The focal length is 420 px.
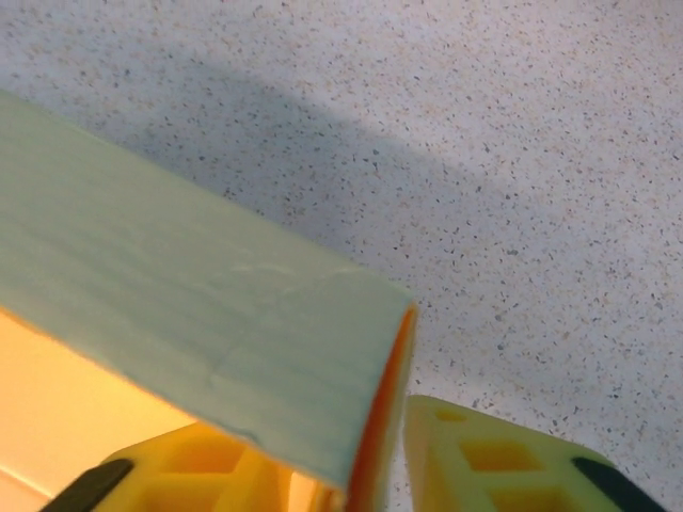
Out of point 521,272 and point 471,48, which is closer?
point 521,272

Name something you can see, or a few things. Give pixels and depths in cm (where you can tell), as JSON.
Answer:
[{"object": "paper box", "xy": [192, 309]}, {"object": "speckled table", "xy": [534, 149], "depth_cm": 29.0}]

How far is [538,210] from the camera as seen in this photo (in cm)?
27.6

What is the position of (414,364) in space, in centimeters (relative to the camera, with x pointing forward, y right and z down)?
(23.7, 4.1, 5.9)

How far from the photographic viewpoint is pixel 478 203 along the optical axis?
273 mm

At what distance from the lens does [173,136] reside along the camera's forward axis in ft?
0.86

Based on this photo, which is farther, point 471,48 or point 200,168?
point 471,48

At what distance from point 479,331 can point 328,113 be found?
0.17m

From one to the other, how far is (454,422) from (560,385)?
8.06 inches

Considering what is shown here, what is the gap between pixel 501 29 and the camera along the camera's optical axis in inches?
12.56

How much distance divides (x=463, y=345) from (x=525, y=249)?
0.08 m

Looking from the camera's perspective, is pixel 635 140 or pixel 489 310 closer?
pixel 489 310

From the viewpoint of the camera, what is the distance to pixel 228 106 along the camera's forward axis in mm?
272

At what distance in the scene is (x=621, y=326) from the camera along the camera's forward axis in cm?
25.9

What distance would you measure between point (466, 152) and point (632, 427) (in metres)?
0.20

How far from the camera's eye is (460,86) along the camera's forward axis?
0.30 metres

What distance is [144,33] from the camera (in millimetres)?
280

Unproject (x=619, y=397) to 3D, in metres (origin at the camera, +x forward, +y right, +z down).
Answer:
(0.246, 0.164, 0.082)
